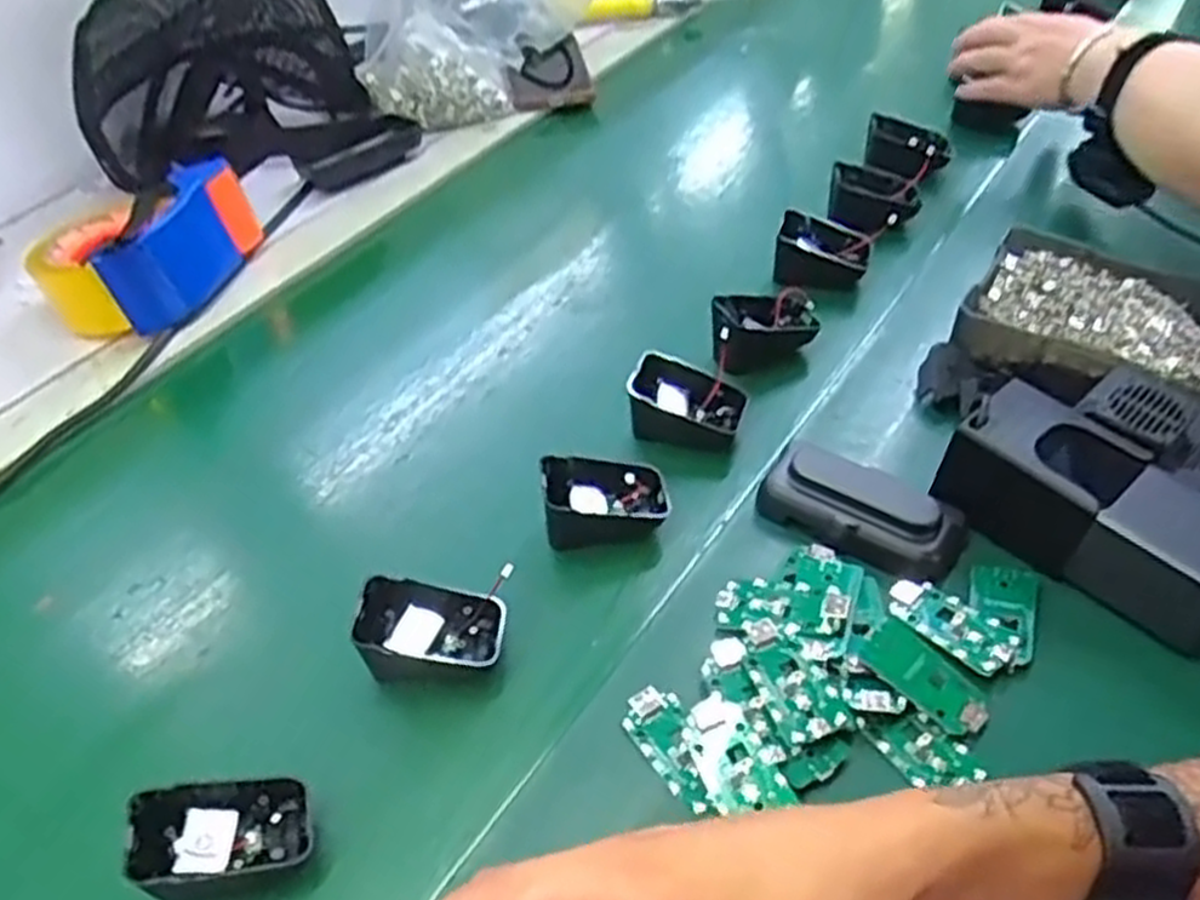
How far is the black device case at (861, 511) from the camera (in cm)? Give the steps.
Edge pixels: (769, 470), (958, 559)
True size ~ 11.2 cm
Apparent size = sqrt((958 - 769)**2 + (559 - 470)**2) = 209 px
Focal length ~ 940 px
Distance = focal length * true size / apparent size = 940 * 11.2 / 209 = 50.4 cm
